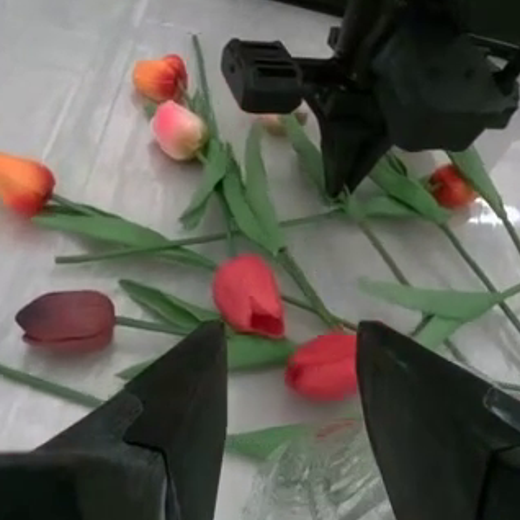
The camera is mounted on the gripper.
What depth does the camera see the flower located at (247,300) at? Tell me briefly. Roughly 276 millimeters.
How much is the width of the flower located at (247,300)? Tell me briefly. The flower located at (247,300): about 36 millimeters.
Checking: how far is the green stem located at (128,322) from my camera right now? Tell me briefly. Maybe 286 millimeters.
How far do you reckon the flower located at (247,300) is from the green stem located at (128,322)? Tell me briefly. Approximately 66 millimeters.
